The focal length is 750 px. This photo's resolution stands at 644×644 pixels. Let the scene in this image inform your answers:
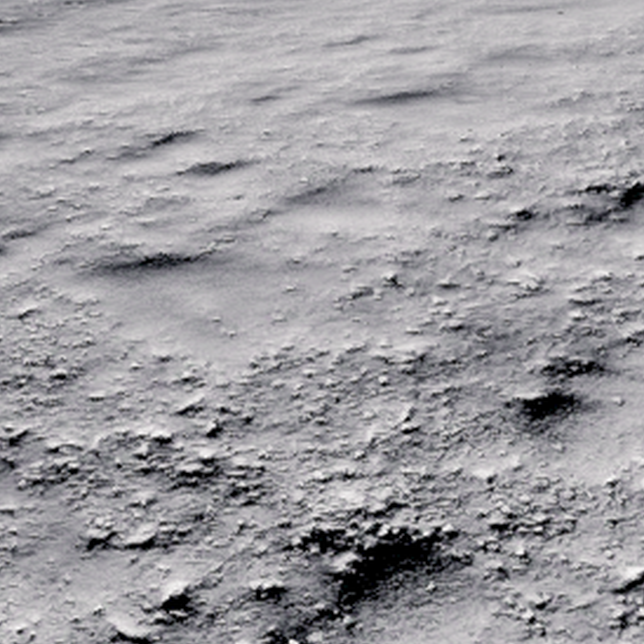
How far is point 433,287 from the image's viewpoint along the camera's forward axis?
5.12m

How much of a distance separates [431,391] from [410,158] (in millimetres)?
3382

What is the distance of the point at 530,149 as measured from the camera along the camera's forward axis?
7157 mm

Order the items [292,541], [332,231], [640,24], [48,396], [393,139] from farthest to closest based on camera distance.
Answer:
[640,24], [393,139], [332,231], [48,396], [292,541]

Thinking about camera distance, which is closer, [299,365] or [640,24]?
[299,365]

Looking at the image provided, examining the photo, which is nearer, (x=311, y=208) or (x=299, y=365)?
(x=299, y=365)

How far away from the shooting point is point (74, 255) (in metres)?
5.60

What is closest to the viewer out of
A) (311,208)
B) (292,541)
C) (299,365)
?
(292,541)

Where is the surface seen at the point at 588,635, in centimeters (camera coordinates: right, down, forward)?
(95, 115, 284)

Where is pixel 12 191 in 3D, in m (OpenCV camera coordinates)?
(-2.82, -1.19, 6.79)

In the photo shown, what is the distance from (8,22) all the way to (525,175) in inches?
421

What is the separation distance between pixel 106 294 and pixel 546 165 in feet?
12.1

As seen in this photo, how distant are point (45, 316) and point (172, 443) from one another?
1.66 meters

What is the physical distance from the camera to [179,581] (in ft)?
9.72

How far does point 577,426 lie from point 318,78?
21.4 feet

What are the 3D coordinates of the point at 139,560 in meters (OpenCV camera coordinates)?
(-0.77, 1.02, 3.05)

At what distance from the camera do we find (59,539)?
313 cm

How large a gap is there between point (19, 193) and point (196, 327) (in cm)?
306

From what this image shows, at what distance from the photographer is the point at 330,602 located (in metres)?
2.91

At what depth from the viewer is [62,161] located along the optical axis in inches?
294

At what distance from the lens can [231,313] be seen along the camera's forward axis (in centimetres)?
485

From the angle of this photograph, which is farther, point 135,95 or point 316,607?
point 135,95

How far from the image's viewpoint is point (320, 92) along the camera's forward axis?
8.94m
